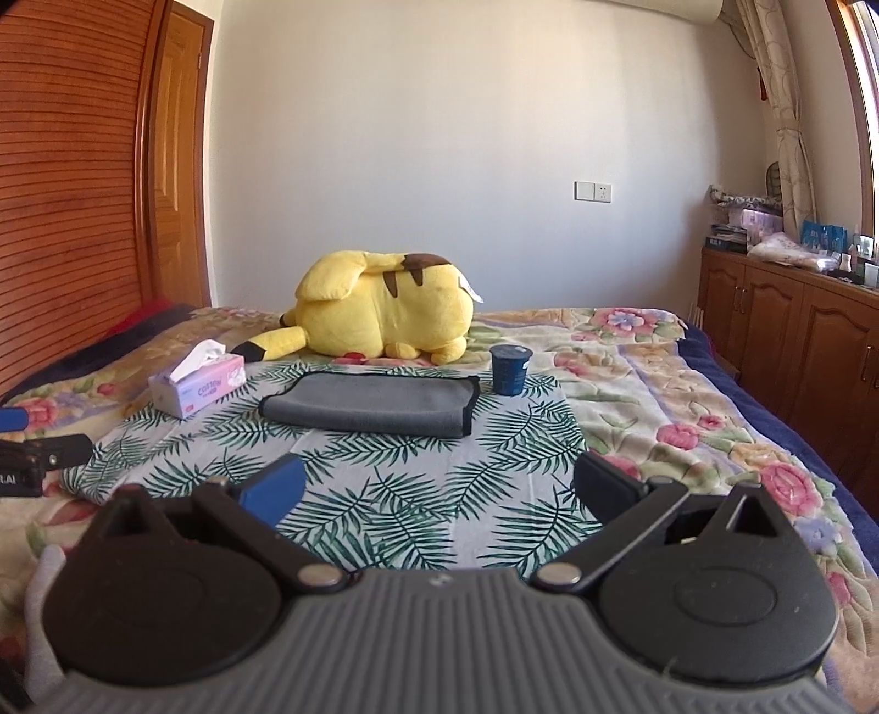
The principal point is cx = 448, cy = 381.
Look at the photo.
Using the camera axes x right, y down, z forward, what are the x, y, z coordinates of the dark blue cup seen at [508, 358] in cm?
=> [10.1, -0.4, 61.5]
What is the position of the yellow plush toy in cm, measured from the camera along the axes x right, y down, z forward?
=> [-8.3, -11.3, 82.8]
